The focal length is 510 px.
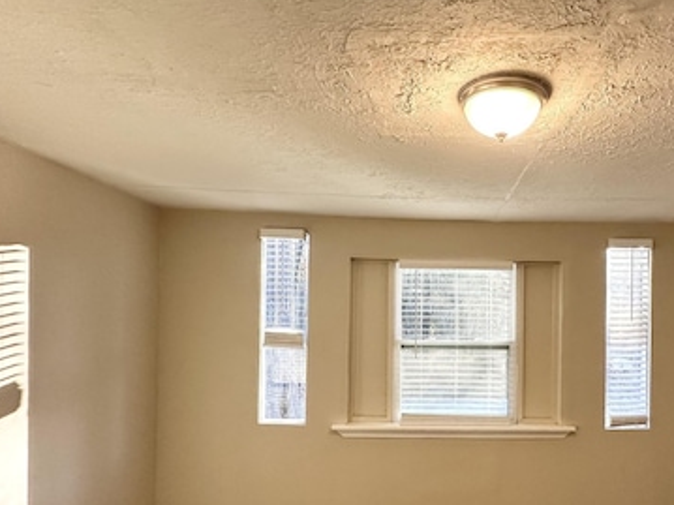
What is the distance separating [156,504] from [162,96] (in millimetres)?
2902

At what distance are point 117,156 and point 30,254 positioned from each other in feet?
1.95

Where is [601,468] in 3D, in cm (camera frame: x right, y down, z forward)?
(187, 152, 320)

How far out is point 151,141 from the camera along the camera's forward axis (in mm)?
2447

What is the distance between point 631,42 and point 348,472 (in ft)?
10.1

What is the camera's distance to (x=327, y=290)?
3.65 m

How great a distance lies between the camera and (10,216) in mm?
2572

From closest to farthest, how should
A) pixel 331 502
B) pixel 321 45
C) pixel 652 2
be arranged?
pixel 652 2 < pixel 321 45 < pixel 331 502

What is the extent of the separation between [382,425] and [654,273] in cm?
222

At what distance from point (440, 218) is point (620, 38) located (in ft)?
7.63

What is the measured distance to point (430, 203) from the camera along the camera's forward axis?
10.5ft

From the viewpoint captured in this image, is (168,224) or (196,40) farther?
(168,224)

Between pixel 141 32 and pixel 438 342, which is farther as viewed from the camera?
pixel 438 342

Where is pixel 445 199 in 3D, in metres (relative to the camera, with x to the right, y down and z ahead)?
(0.67, -0.30, 3.07)

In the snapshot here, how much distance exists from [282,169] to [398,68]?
123 centimetres

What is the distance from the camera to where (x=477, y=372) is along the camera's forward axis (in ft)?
11.5

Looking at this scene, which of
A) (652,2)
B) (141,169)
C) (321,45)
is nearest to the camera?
(652,2)

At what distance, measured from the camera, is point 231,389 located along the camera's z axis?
3670 mm

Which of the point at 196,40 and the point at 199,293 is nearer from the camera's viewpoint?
the point at 196,40

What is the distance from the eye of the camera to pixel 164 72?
1.75 meters

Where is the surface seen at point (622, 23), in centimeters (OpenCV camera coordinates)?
(70, -55, 124)

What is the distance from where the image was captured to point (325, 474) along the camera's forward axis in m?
3.50

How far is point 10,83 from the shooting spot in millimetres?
1955
